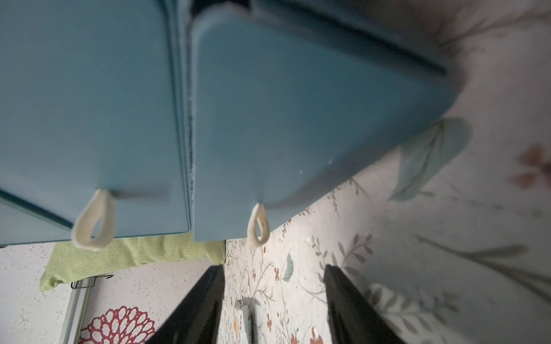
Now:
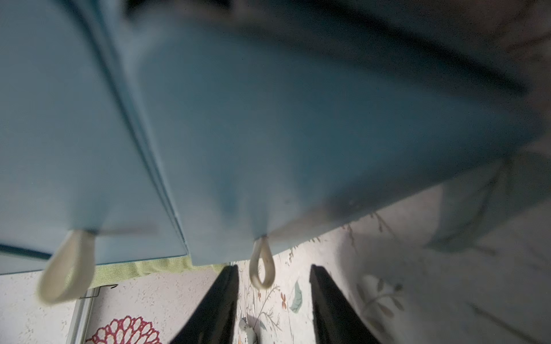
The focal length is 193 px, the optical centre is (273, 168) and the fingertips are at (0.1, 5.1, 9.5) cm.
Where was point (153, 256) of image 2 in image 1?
[160, 232]
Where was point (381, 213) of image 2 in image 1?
[358, 179]
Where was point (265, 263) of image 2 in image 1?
[262, 225]
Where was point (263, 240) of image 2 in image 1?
[260, 205]
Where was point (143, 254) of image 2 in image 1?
[151, 227]
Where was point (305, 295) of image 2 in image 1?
[296, 264]
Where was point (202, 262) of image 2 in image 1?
[206, 237]
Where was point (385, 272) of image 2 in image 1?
[360, 227]
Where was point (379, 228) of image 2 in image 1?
[356, 192]
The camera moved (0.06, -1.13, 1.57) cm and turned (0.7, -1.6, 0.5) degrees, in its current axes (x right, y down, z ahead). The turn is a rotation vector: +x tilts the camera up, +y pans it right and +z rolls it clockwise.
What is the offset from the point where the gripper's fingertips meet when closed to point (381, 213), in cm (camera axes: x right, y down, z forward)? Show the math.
In image 1: (358, 179)
Lens distortion: small
Without the rotation = (358, 179) rotated by (-0.7, 1.6, -0.5) degrees = (365, 181)
Parallax in y = 181 - 213 = -32 px
Pixels from centre = 181 - 168 = 13 px
Depth = (focal length * move down - pixels from centre * move ahead) / parallax = (193 * (-1.13) - 13 * 1.57) / (-32) = (-218.09 - 20.41) / (-32) = -238.5 / (-32) = 7.5 cm
Right of the camera = (x - centre x) * depth / focal length = (381 - 273) * 7.5 / 193 = 4.2 cm
Down from the camera = (y - centre y) * depth / focal length = (213 - 168) * 7.5 / 193 = 1.7 cm
From the fingertips = (right, down, depth) - fingertips = (4.2, 1.7, 7.5) - (0.1, 5.1, 9.5) = (4.1, -3.4, -2.0) cm
Between the fingers? no
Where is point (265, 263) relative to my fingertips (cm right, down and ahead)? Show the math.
In image 1: (262, 225)
Lens distortion: small
Without the rotation = (262, 225) rotated by (-0.7, 1.6, -0.5) degrees = (268, 228)
Parallax in y = 228 - 263 = -35 px
Pixels from centre = 228 - 168 = 60 px
Depth = (focal length * move down - pixels from centre * move ahead) / parallax = (193 * (-1.13) - 60 * 1.57) / (-35) = (-218.09 - 94.2) / (-35) = -312.29 / (-35) = 8.9 cm
Right of the camera ≈ -0.4 cm
Down from the camera ≈ 4.1 cm
From the fingertips = (right, down, depth) - fingertips = (-0.4, 4.1, 8.9) - (0.1, 5.1, 9.5) = (-0.5, -1.0, -0.6) cm
Between the fingers? maybe
